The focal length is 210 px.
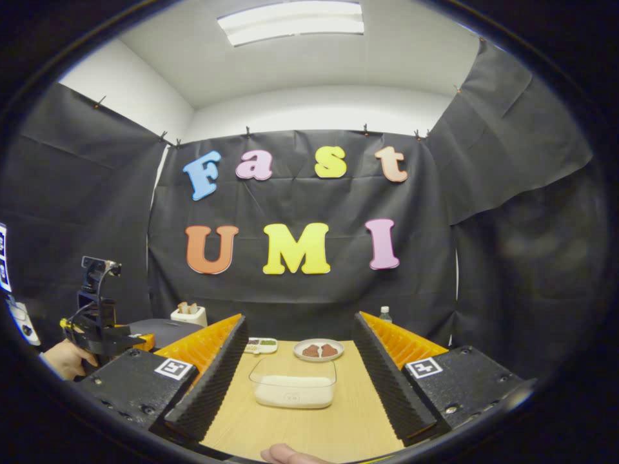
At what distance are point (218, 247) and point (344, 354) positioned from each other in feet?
2.82

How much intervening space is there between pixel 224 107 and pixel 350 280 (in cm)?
218.3

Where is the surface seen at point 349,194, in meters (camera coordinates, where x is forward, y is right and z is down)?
(1.211, 0.243, -0.252)

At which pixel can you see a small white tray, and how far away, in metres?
[262,345], 0.747 metres

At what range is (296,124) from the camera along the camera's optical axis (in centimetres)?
138.5

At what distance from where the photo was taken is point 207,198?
1.09 meters

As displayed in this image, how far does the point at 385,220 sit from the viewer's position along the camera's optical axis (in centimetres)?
112.5

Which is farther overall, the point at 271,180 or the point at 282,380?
the point at 271,180

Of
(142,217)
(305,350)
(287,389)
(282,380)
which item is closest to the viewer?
(287,389)

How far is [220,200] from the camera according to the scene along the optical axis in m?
1.10

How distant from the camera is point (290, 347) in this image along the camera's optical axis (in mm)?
758

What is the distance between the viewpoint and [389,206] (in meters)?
1.16

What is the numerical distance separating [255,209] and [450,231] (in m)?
1.17

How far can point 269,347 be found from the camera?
0.72 meters

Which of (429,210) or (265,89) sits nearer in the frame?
(429,210)

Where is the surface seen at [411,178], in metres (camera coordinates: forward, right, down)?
(1.185, 0.664, -0.390)

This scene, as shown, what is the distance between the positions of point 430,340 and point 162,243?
1.65 meters

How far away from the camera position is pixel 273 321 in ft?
3.22
